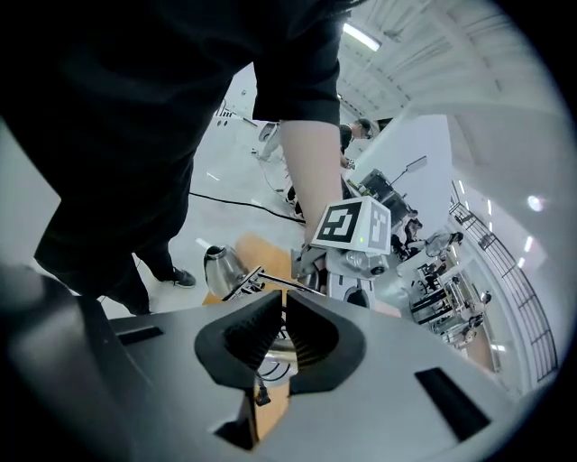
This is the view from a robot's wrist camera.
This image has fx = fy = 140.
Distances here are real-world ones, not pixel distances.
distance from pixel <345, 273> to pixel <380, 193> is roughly 306.7 cm
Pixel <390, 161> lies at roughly 209.5 cm from the camera.
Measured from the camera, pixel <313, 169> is 21.0 cm away.
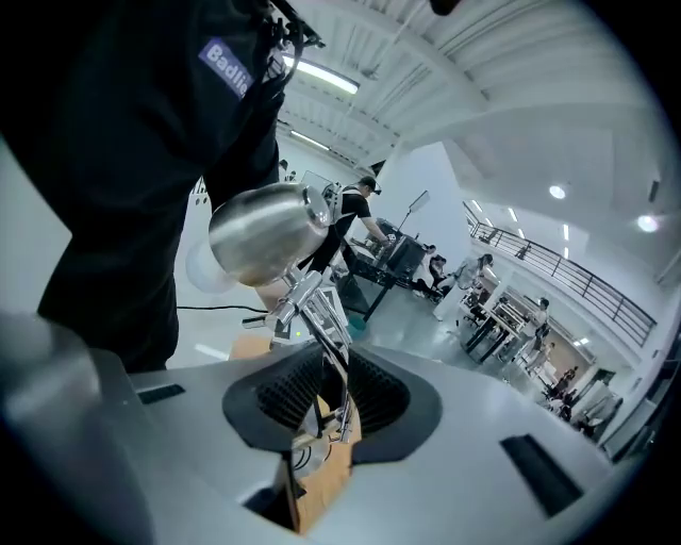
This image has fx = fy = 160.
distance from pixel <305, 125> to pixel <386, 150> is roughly 209.7 cm
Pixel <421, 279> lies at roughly 357.4 cm from the camera.
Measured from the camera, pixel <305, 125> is 313.1 cm away.
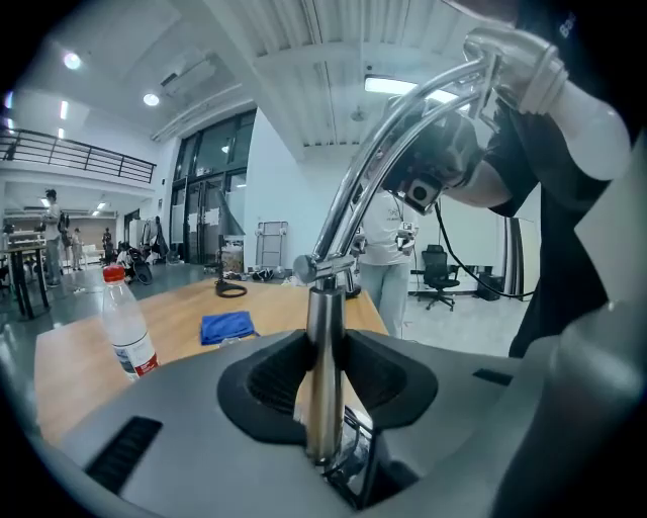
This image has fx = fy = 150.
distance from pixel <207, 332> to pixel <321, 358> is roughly 40.9 cm
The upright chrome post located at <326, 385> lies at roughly 9.4 cm from the camera.
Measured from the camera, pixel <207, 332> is 32.6 cm away.
